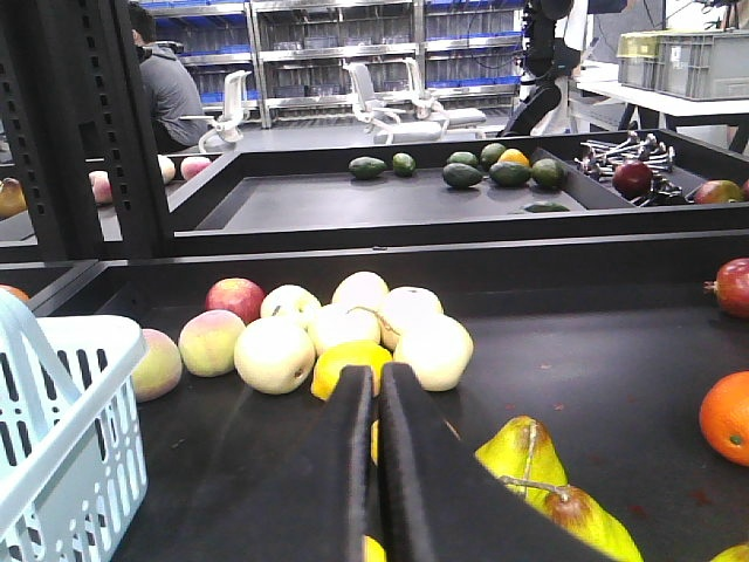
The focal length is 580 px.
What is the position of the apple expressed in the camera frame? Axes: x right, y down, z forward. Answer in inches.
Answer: (-4.0, 3.6, 23.9)
